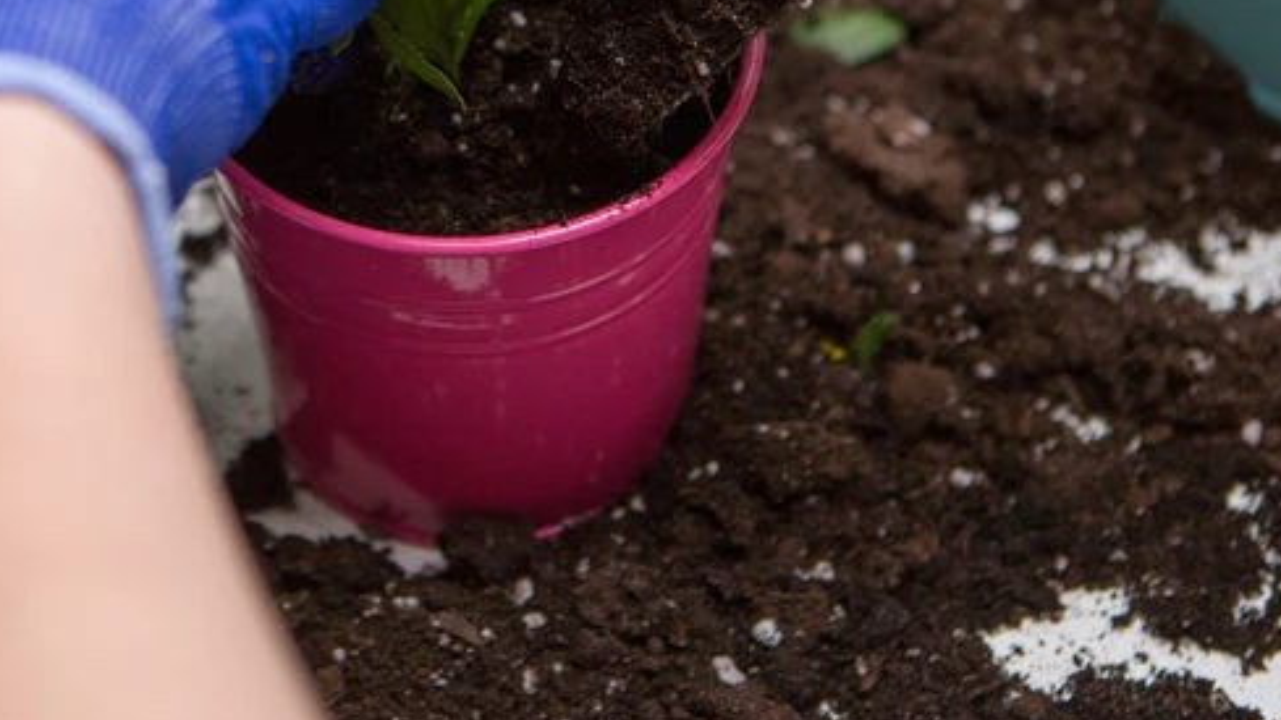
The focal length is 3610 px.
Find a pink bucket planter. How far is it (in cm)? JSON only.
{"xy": [485, 336], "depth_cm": 71.6}
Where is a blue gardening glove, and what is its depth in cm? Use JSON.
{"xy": [45, 27], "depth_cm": 60.2}
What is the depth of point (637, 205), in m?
0.698
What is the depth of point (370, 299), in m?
0.710
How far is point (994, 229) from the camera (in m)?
0.845
